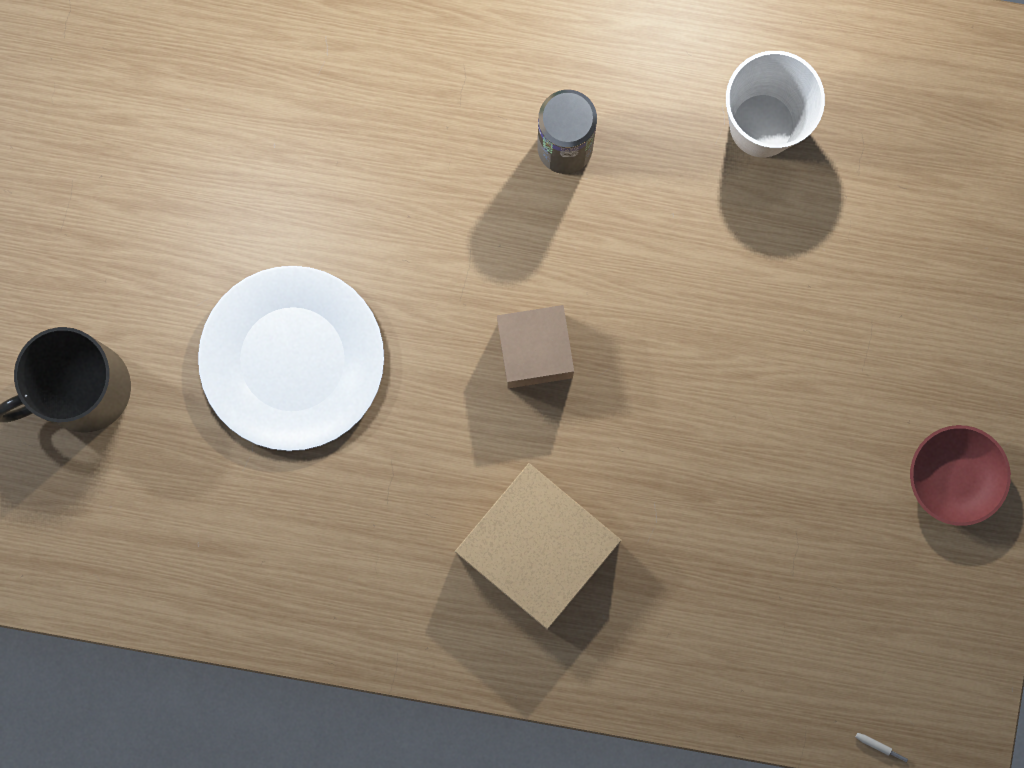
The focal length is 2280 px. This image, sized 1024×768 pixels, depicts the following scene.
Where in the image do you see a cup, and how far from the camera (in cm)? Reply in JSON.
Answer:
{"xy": [773, 102], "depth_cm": 218.6}

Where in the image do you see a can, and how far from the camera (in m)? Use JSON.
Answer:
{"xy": [566, 131], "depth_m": 2.052}

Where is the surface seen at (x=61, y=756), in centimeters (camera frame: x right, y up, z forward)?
(-57.5, -47.5, 291.4)

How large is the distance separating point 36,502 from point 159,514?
11.7 centimetres

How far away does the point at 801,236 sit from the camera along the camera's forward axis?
2.177 metres

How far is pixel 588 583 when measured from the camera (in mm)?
2145

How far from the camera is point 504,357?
2104mm

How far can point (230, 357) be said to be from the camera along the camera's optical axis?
85.04 inches

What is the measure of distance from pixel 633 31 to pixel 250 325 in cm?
46.3

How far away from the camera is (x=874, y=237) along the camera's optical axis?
7.141ft

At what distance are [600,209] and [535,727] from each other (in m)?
0.953

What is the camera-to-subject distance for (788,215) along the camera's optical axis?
7.150ft

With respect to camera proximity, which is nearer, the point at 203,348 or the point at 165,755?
the point at 203,348

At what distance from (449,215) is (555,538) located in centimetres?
32.9

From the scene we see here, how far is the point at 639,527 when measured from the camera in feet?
7.053

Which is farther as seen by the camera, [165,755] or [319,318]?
[165,755]

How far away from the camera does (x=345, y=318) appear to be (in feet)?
7.089

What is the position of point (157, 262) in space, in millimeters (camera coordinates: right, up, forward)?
(-338, 116, 2178)
